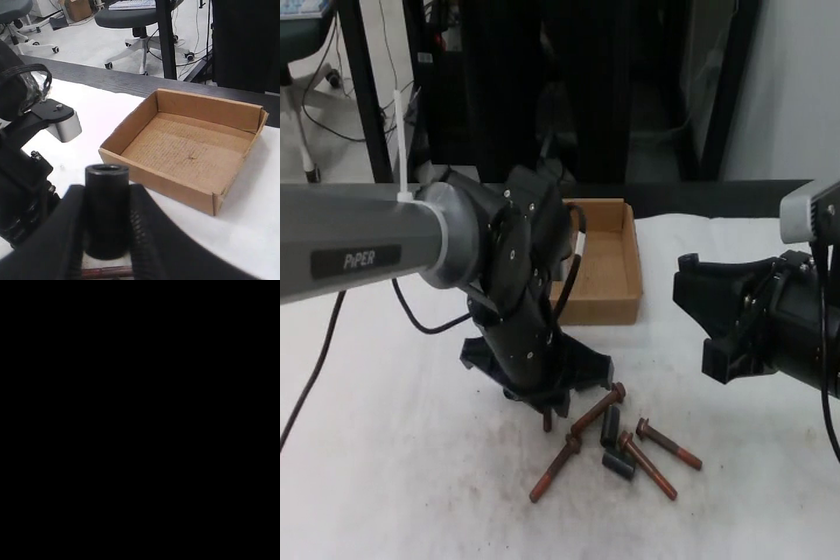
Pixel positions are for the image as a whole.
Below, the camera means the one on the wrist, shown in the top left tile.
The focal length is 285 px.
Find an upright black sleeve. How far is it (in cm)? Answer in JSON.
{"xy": [107, 216], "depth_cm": 10.4}
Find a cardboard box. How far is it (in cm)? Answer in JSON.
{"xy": [152, 175], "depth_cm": 32.4}
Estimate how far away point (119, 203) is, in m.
0.105
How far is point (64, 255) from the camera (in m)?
0.069
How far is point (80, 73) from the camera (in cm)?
64.9
